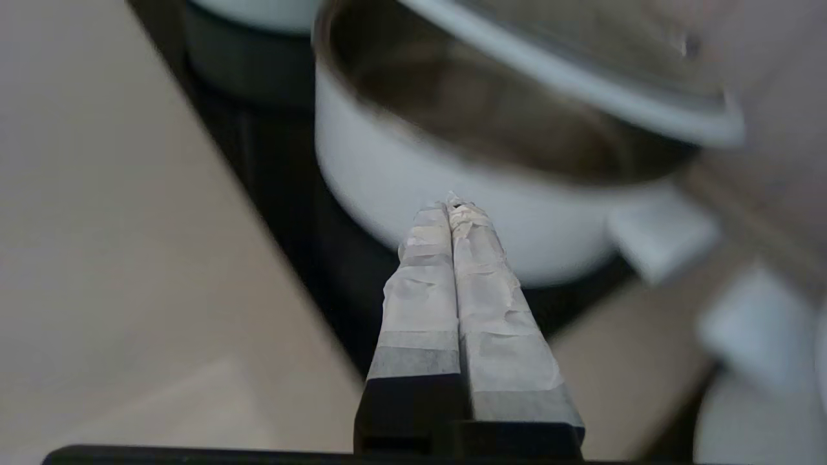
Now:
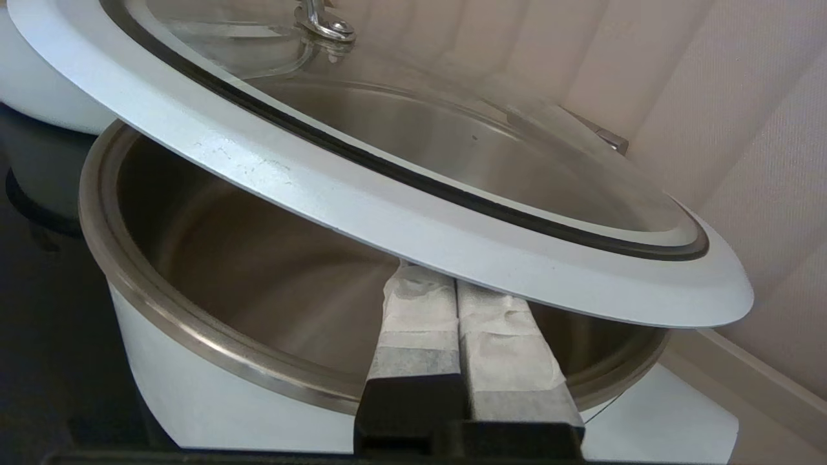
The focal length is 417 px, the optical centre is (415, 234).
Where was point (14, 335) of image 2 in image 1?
[257, 151]
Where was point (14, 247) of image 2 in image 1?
[237, 101]
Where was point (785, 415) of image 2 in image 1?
[789, 268]
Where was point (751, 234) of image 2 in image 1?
[795, 119]
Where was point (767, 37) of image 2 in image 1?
out of view
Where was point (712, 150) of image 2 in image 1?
[776, 43]
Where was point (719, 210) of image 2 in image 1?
[771, 98]
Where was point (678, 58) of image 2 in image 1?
out of view
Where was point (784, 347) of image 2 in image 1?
[803, 217]
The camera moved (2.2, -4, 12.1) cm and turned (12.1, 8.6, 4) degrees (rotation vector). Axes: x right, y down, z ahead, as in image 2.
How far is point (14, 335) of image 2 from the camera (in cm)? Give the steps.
In image 1: (257, 151)
Lens distortion: small
Without the rotation = (257, 151) rotated by (-12.1, -8.6, -4) degrees = (181, 252)
Parallax in x = 181 - 14 = 167 px
Pixels from centre = 181 - 415 = -234 px
Depth = (focal length × move right - pixels from centre × move ahead) / parallax = (417 × 2.2 - (-234) × 12.1) / 167 = (917.4 - (-2831.4)) / 167 = 3748.8 / 167 = 22.4 cm
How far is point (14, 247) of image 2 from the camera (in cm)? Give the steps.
In image 1: (237, 101)
Lens distortion: small
Without the rotation = (237, 101) rotated by (-12.1, -8.6, -4) degrees = (160, 202)
Parallax in x = 160 - 14 = 146 px
Pixels from centre = 160 - 415 = -255 px
Depth = (focal length × move right - pixels from centre × move ahead) / parallax = (417 × 2.2 - (-255) × 12.1) / 146 = (917.4 - (-3085.5)) / 146 = 4002.9 / 146 = 27.4 cm
